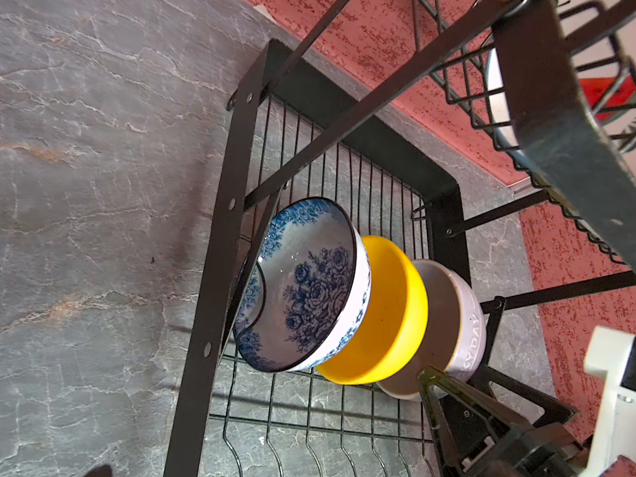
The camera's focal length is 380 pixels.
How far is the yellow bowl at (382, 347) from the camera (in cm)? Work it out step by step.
Real span ≈ 9.1 cm
Edges: (358, 383), (404, 254)
Apparent span = sqrt((404 - 358)^2 + (383 - 254)^2) = 137 px
Distance from the camera = focal length * real span / apparent span = 380 * 9.1 / 137 = 25.2 cm
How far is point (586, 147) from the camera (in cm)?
10.4
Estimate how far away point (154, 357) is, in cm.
25.7
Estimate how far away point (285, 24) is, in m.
0.474
